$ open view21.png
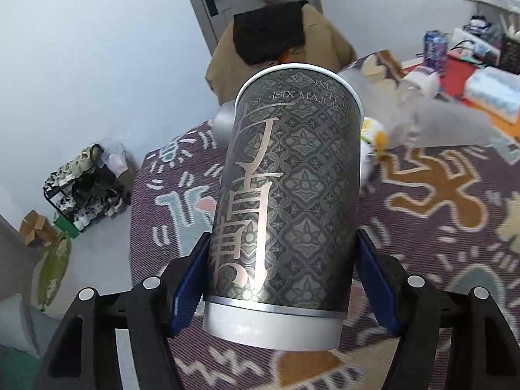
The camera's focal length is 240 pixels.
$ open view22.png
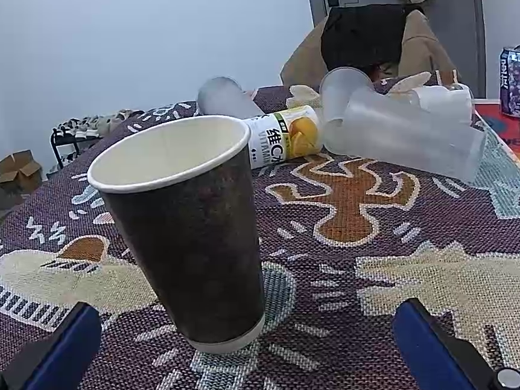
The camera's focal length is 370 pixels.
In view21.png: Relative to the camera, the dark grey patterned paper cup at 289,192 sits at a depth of 0.099 m.
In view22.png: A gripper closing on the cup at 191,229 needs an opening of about 0.070 m.
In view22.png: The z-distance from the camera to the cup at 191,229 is 0.170 m.
